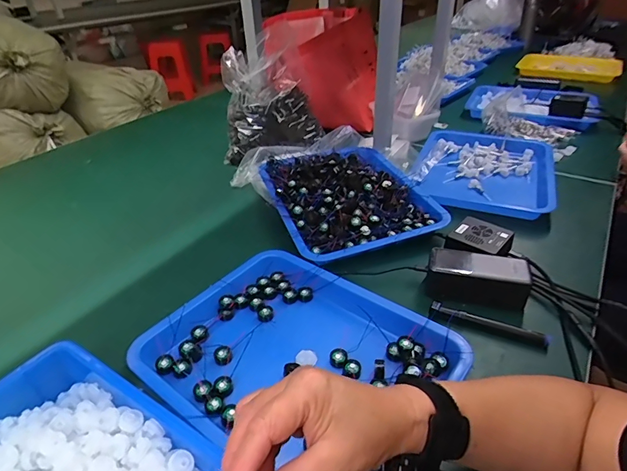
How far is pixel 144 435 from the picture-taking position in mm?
371

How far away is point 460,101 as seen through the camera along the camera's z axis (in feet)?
4.725

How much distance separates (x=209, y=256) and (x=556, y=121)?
100.8 cm

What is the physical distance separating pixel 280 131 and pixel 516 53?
5.950ft

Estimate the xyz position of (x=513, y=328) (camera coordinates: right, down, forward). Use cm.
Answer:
(25.1, 11.6, 51.7)

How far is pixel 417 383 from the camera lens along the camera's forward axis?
12.23 inches

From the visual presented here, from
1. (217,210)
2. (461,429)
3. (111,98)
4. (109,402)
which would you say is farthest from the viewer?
(111,98)

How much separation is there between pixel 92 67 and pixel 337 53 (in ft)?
4.767

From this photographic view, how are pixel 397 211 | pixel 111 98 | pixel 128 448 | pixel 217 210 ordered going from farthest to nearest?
pixel 111 98 → pixel 217 210 → pixel 397 211 → pixel 128 448

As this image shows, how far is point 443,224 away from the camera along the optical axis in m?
0.675

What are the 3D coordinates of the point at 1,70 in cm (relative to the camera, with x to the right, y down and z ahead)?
(-121.6, -64.2, 160.2)

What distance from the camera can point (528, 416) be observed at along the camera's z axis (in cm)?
32.6

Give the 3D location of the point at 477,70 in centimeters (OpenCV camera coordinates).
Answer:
(72.3, -72.6, 181.1)

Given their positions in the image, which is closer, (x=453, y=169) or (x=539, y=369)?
(x=539, y=369)

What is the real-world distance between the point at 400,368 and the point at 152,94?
2.130 meters

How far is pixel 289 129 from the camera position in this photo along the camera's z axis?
940mm

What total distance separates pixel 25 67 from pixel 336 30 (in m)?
1.369

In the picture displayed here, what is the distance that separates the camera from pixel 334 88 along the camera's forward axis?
104.8cm

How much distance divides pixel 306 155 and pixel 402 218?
0.889 feet

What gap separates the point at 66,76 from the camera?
192.4cm

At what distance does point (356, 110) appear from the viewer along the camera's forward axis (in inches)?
42.52

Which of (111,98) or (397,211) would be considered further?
(111,98)
